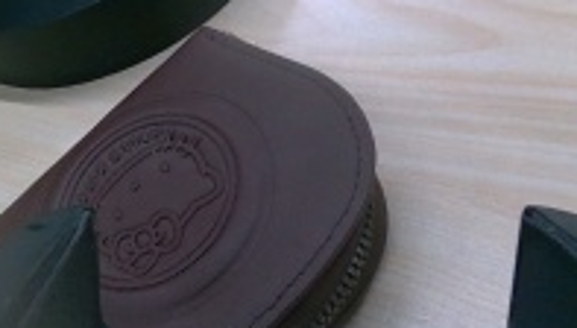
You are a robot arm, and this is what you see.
3D dist the point at (65,60) to the point at (19,241): 16 centimetres
range to the point at (65,60): 23 centimetres
depth difference (the point at (429,103) farther than the point at (136,206)): 3 centimetres
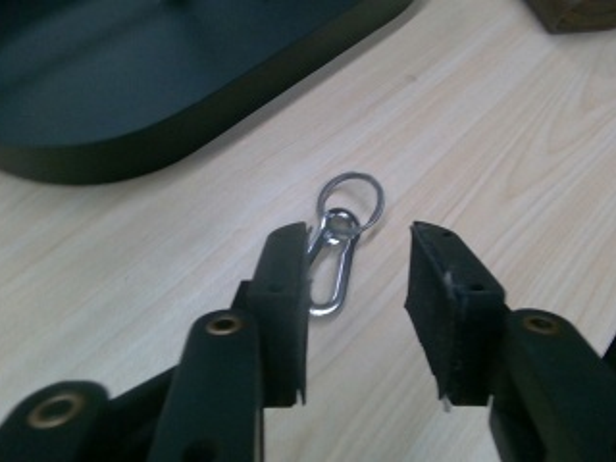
3D dist the point at (591,168) to the point at (501,41): 9 centimetres
range to the point at (501,41): 24 centimetres
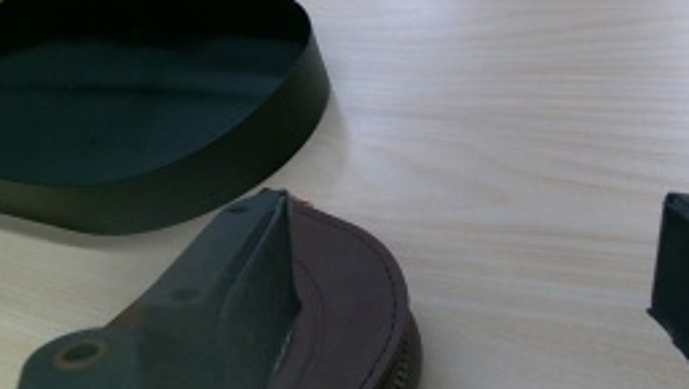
3D dist the point at (486,79) to the point at (186,63): 18 centimetres
range to the point at (486,79): 26 centimetres
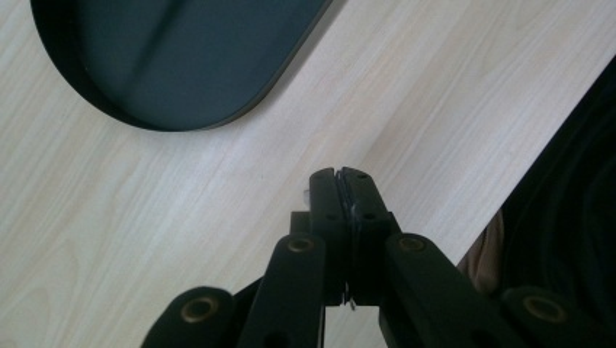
3D dist the point at (218,50) to the point at (487,142): 20 centimetres
range to the point at (218,50): 22 centimetres
